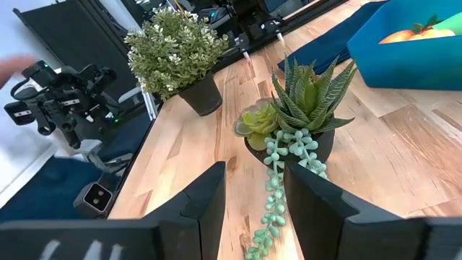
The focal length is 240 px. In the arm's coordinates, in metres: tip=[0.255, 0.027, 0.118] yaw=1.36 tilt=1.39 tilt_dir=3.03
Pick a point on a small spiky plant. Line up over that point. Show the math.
Small spiky plant: at (305, 105)
Spot straight below the gripper: below the picture
Error right in the picture ≈ 0.036 m
Error up in the picture ≈ 0.107 m
Picture right, in the arm's axes = (cos(yaw), sin(yaw)) = (cos(1.36), sin(1.36)) = (0.209, 0.978)
Picture up, in the arm's axes = (-sin(yaw), cos(yaw)) = (-0.978, 0.209)
Move = error right × picture right + error up × picture up = 0.036 × (0.209, 0.978) + 0.107 × (-0.978, 0.209) = (-0.097, 0.058) m
New position = tip + move = (0.255, 0.027) + (-0.097, 0.058) = (0.158, 0.085) m
Length of the move = √((-0.097)² + 0.058²) = 0.113 m
Lined up before the move (within 0.02 m)? 0.113 ≥ 0.02, so no
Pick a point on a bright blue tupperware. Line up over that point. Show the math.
Bright blue tupperware: at (414, 64)
Spot straight below the gripper: below the picture
Error right in the picture ≈ 0.164 m
Error up in the picture ≈ 0.174 m
Picture right, in the arm's axes = (cos(yaw), sin(yaw)) = (cos(1.36), sin(1.36)) = (0.209, 0.978)
Picture up, in the arm's axes = (-sin(yaw), cos(yaw)) = (-0.978, 0.209)
Move = error right × picture right + error up × picture up = 0.164 × (0.209, 0.978) + 0.174 × (-0.978, 0.209) = (-0.136, 0.197) m
New position = tip + move = (0.255, 0.027) + (-0.136, 0.197) = (0.119, 0.224) m
Length of the move = √((-0.136)² + 0.197²) = 0.239 m
Lined up before the move (within 0.02 m)? 0.239 ≥ 0.02, so no
